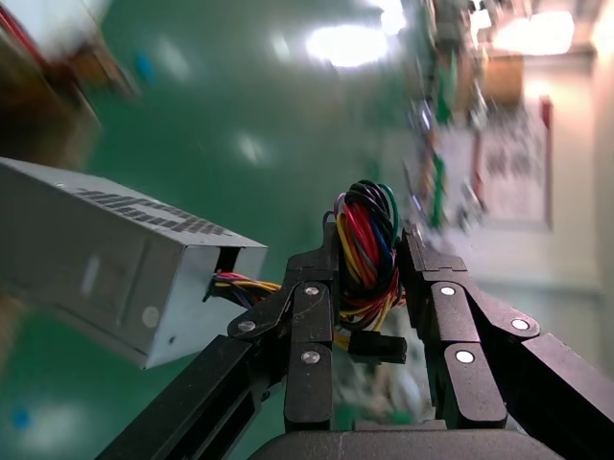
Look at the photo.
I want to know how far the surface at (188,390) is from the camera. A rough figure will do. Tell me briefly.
Close to 3 inches.
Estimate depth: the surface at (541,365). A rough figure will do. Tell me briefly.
It's 3 inches away.
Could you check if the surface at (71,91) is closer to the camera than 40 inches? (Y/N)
Y
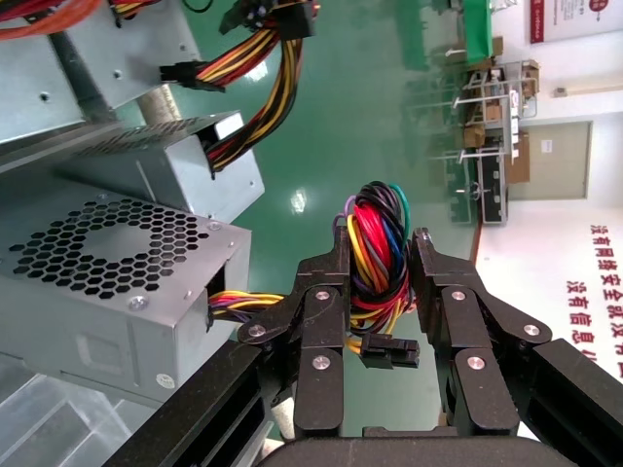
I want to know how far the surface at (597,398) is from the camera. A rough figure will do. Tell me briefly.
Close to 3 inches.
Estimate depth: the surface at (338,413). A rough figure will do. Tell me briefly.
It's 3 inches away.
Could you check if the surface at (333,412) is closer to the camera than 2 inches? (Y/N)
N
